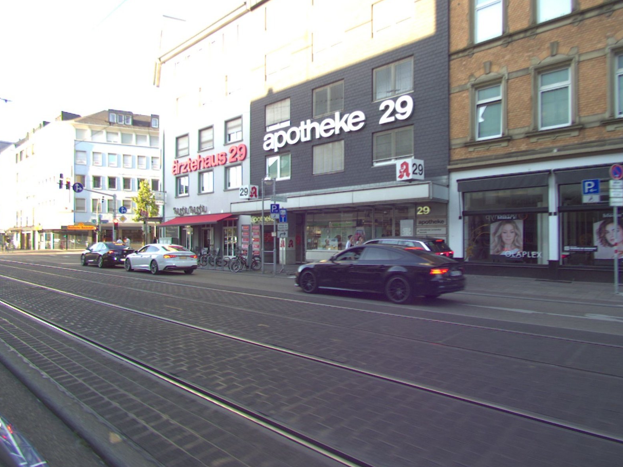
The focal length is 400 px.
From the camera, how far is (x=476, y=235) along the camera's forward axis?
17873 millimetres

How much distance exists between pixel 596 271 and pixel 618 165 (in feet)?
11.1

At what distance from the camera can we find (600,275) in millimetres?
12836

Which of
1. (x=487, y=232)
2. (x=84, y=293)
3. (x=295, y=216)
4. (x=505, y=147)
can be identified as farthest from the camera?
(x=295, y=216)

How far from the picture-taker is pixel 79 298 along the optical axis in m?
9.85

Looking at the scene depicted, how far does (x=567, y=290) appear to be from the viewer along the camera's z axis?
11497mm

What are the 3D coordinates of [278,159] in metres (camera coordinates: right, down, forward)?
(-1.95, -4.27, 23.53)

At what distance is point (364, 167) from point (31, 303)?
1427 cm

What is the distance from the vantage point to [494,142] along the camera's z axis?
1513 centimetres

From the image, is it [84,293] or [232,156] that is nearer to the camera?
[84,293]

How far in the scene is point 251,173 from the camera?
81.9 feet

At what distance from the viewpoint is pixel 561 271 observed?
44.4ft

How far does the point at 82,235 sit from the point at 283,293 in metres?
62.8

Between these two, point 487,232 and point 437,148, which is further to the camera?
point 487,232

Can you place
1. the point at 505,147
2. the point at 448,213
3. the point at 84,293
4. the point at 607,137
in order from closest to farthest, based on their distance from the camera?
the point at 84,293 → the point at 607,137 → the point at 505,147 → the point at 448,213

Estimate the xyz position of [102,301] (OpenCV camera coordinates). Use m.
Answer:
(-4.89, 1.55, 9.34)

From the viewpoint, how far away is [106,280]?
14.5 m

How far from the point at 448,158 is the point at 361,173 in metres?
4.41

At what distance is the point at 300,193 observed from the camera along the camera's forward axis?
72.5 feet

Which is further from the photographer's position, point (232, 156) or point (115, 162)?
point (115, 162)

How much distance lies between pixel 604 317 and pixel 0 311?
1199 cm

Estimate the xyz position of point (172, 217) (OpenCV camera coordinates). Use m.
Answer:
(-11.17, -1.27, 31.98)

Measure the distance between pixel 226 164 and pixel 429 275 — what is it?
21048 mm
